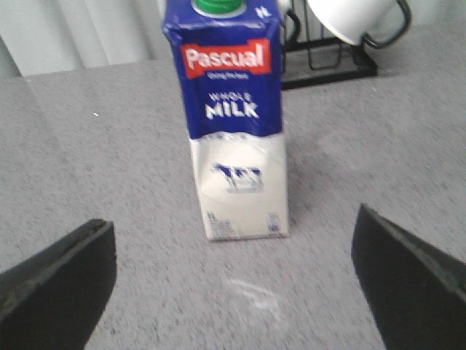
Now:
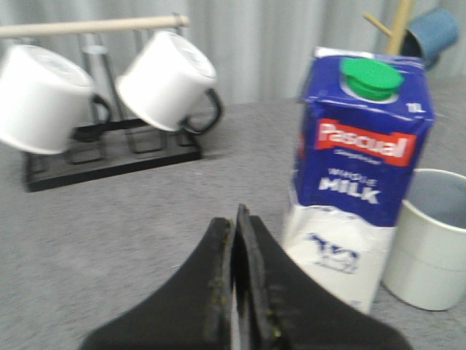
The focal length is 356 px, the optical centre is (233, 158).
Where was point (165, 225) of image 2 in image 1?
[348, 129]
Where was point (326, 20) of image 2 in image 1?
out of view
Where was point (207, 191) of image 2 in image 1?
[385, 103]
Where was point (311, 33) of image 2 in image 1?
out of view
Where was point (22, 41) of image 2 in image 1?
out of view
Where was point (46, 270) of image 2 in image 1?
hidden
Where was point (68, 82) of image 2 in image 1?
out of view
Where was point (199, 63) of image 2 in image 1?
out of view
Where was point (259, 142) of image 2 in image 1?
[439, 61]
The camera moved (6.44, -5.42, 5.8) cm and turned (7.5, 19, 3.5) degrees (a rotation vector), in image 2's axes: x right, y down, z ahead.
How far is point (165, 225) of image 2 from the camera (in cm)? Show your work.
In image 1: (348, 129)
Lens distortion: small
Without the rotation = (348, 129) rotated by (-7.5, -19, -3.5) degrees = (225, 173)
Parallax in x = 225 - 165 = 60 px
Pixels from centre = 225 - 233 = -8 px
Depth = (focal length * move right - pixels from centre * move ahead) / parallax = (356 * 6.44 - (-8) * 5.8) / 60 = (2292.64 - (-46.4)) / 60 = 2339.04 / 60 = 39.0 cm
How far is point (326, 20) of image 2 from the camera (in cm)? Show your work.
In image 1: out of view, so can't triangulate
Depth by eye ≈ 67.8 cm
